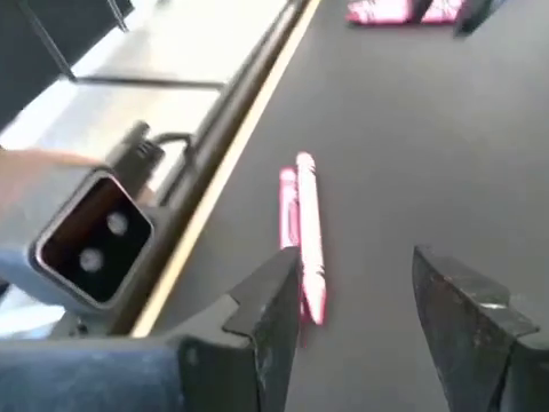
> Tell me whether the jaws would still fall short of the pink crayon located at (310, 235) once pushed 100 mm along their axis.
no
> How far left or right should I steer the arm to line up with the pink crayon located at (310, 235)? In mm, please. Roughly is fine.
left: 17 mm
